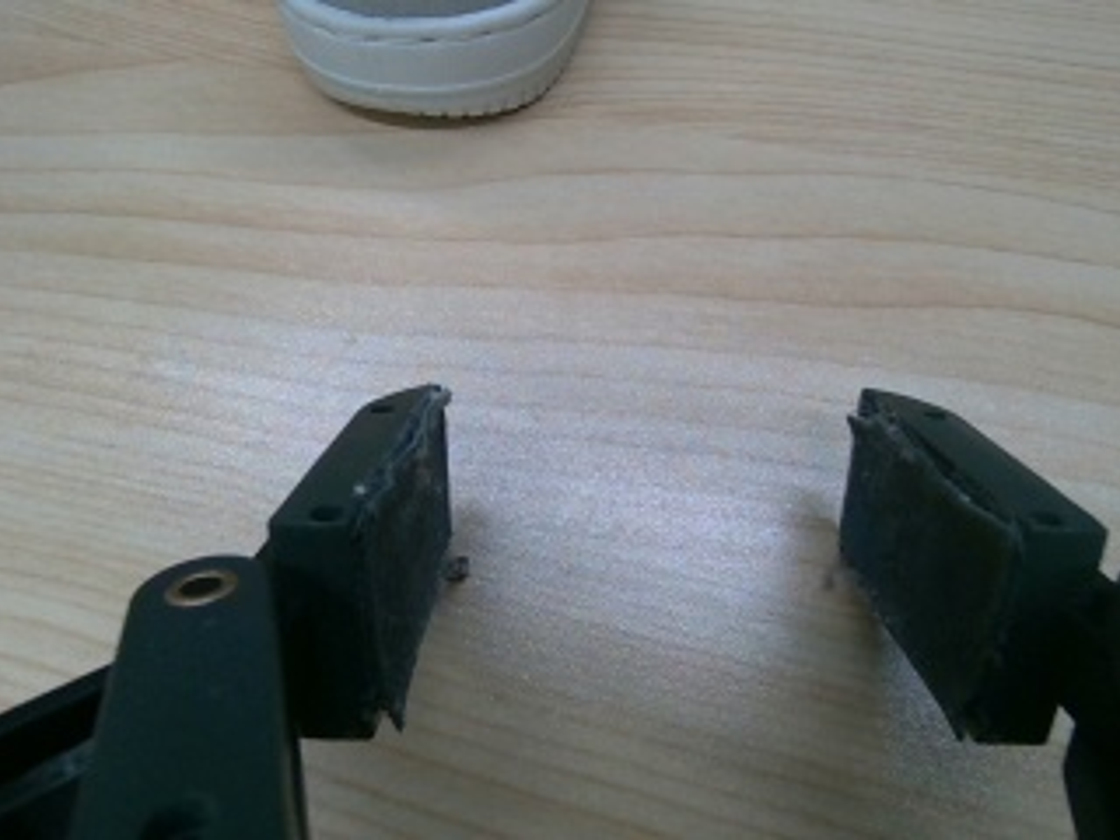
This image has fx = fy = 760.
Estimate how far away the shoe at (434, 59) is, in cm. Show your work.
Physical size ~ 5.1 cm
Edge pixels: (299, 59), (568, 59)
Apparent size = 568 - 299 = 269 px
Distance = focal length * physical size / apparent size = 760 * 5.1 / 269 = 14.4 cm
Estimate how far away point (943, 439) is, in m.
0.080
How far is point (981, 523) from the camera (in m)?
0.067
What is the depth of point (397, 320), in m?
0.126
